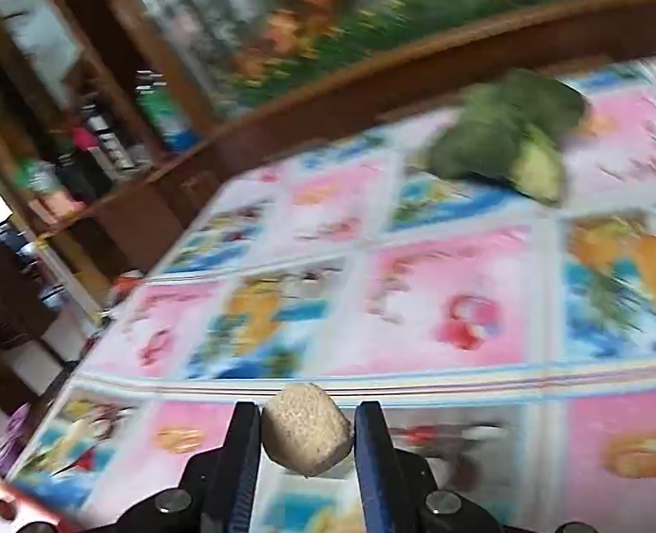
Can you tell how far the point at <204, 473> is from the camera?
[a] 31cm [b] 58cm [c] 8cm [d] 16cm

c

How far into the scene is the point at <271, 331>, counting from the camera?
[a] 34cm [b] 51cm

a

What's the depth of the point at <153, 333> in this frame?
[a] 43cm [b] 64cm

a

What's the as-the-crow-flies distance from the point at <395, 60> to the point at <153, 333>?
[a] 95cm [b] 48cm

a

